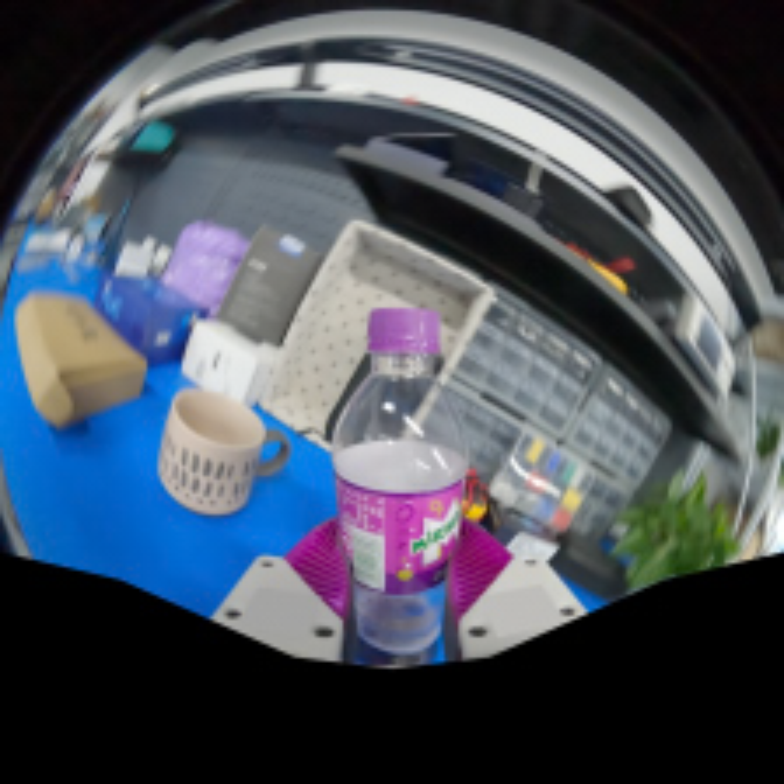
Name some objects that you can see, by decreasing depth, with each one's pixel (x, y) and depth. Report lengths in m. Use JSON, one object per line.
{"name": "clear plastic drawer organizer", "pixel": [519, 362], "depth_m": 0.517}
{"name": "black shelf", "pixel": [565, 208], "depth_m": 0.508}
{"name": "white polka dot bin", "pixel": [369, 267], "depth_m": 0.505}
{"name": "clear plastic drawer organizer", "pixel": [617, 428], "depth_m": 0.504}
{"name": "dark gray box", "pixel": [274, 278], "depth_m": 0.487}
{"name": "purple bag", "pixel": [204, 260], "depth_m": 0.475}
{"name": "black shelf", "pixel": [502, 243], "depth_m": 0.458}
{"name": "white box", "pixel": [218, 358], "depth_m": 0.421}
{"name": "beige mug", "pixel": [208, 449], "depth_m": 0.202}

